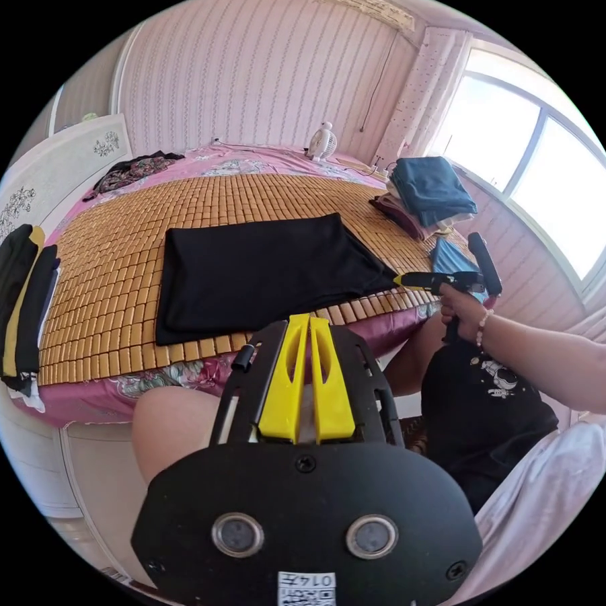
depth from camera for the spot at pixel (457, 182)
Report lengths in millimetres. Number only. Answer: 512
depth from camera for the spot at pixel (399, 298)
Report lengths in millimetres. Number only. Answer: 391
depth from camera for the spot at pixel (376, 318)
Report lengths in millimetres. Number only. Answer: 356
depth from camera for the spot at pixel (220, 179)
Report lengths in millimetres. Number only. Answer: 681
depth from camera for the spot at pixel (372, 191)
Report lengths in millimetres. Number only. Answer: 900
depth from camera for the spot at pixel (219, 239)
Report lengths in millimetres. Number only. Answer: 399
